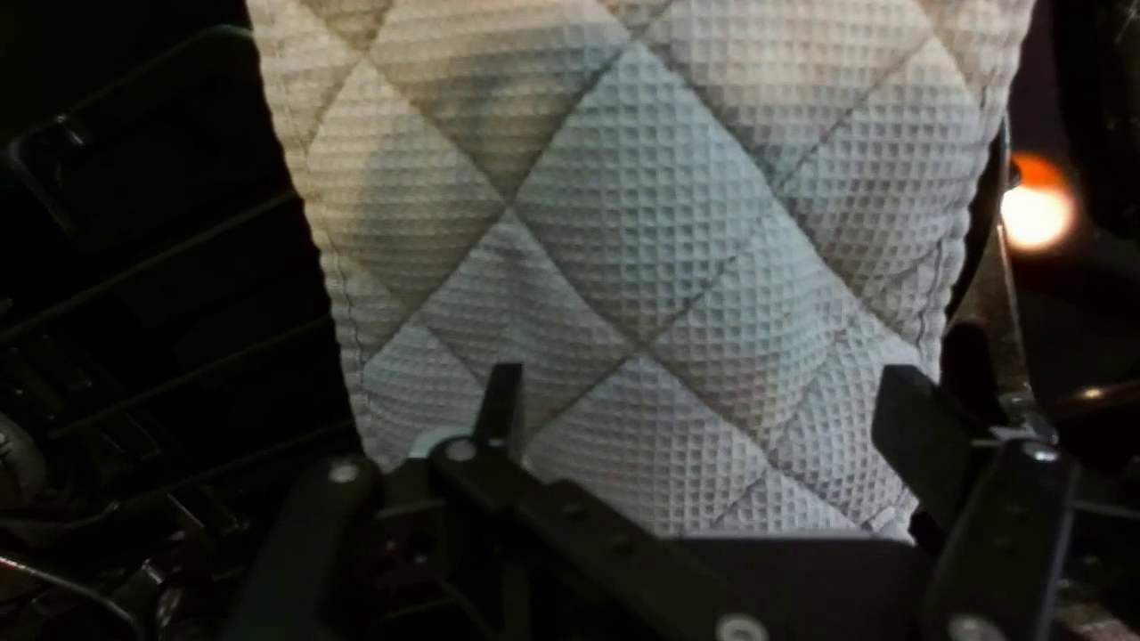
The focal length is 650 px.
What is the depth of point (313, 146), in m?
0.171
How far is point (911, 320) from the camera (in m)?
0.184
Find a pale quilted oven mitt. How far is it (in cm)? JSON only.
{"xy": [637, 232], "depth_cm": 15.4}
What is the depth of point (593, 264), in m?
0.158
